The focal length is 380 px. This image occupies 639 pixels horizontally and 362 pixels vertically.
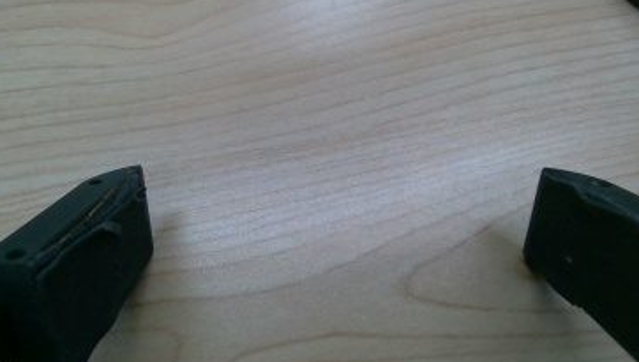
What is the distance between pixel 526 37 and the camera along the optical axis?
12.7cm

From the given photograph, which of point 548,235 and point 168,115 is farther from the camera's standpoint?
point 168,115

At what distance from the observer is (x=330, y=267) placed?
3.75 inches

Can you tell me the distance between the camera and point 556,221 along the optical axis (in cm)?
7.6

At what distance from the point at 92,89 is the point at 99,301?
74 mm

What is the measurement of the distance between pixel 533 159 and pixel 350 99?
0.054 m

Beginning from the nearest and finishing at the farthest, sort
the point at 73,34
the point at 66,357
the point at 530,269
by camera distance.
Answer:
the point at 66,357
the point at 530,269
the point at 73,34

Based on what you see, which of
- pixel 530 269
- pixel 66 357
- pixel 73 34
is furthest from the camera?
pixel 73 34

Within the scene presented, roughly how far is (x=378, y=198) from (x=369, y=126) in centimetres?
2.2

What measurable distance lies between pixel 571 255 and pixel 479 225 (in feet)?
0.091

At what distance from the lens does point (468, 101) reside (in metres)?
0.116

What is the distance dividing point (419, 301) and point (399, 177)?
0.106 feet

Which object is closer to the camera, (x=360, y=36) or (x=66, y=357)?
(x=66, y=357)

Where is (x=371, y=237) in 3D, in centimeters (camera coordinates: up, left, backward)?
(-1.4, -1.3, -9.9)

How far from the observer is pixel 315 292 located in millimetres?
93

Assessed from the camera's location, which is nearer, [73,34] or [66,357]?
[66,357]

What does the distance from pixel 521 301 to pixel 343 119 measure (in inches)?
2.55

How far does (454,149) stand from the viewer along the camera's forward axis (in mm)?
110

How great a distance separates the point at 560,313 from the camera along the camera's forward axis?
9.3 centimetres

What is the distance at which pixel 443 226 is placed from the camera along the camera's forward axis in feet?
0.330

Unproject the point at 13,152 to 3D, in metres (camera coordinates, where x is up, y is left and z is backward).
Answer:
(0.008, 0.087, -0.104)

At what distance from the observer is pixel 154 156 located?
0.345 ft

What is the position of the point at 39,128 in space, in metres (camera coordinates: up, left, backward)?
(0.016, 0.082, -0.107)
